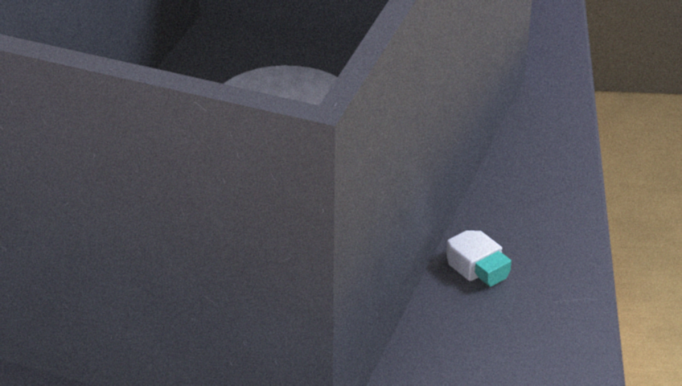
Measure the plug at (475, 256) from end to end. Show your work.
Real span ≈ 3.2 cm
Edge pixels: (451, 238), (504, 278)
Span in the image = √((504 − 451)² + (278 − 238)²) = 66 px
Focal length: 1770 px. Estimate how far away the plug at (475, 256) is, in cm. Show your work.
Depth = focal length × real span ÷ span in the image = 1770 × 3.2 ÷ 66 = 85.8 cm
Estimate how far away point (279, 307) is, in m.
0.708
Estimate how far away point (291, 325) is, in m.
0.712
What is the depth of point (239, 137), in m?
0.663
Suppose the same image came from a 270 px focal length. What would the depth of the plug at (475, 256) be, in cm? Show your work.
Depth = focal length × real span ÷ span in the image = 270 × 3.2 ÷ 66 = 13.1 cm
